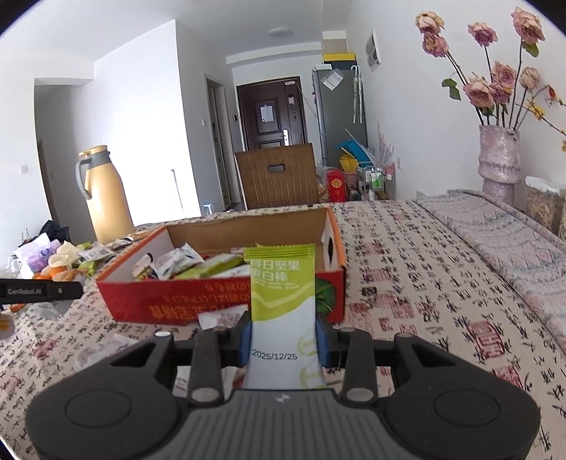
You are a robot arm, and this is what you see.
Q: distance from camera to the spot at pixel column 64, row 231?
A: Around 6.1 ft
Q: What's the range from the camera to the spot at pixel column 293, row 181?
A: Around 4.2 ft
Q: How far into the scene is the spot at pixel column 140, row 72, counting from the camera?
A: Around 7.2 ft
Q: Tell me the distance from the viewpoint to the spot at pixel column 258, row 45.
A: Around 11.0 ft
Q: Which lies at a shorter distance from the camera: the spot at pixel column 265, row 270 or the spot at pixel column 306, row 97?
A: The spot at pixel column 265, row 270
